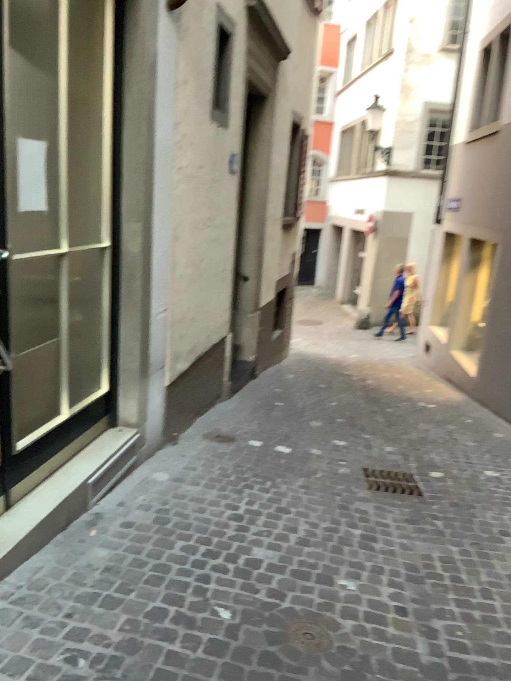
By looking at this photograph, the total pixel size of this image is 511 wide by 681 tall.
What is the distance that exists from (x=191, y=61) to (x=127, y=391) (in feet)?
6.54

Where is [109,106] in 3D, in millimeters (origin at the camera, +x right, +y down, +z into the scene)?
(-721, -1124, 2826)

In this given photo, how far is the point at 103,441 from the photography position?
3.12 metres

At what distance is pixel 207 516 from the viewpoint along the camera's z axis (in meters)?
2.94

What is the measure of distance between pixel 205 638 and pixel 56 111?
2141mm

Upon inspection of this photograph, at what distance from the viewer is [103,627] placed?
200 centimetres

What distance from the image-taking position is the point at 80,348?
2936 mm

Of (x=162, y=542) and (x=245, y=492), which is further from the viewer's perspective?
(x=245, y=492)

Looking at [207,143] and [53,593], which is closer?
[53,593]

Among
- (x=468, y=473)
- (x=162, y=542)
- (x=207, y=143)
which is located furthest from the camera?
(x=468, y=473)

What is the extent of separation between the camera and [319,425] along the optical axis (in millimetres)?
4914

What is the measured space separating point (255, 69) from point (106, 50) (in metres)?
2.52

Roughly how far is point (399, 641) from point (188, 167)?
108 inches

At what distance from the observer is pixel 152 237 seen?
10.5 ft

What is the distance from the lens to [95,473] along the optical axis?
2.86m

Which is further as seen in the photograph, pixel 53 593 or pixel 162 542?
pixel 162 542

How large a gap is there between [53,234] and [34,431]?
91 cm

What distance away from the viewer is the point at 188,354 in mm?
4031

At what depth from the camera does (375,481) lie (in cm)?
379

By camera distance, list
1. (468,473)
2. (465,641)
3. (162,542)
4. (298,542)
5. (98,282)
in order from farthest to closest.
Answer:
(468,473)
(98,282)
(298,542)
(162,542)
(465,641)

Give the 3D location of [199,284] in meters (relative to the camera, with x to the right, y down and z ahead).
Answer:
(-0.39, -0.34, 4.02)

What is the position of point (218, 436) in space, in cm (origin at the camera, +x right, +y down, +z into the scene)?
(-27, 76, 419)

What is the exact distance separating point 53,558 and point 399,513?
1957 mm
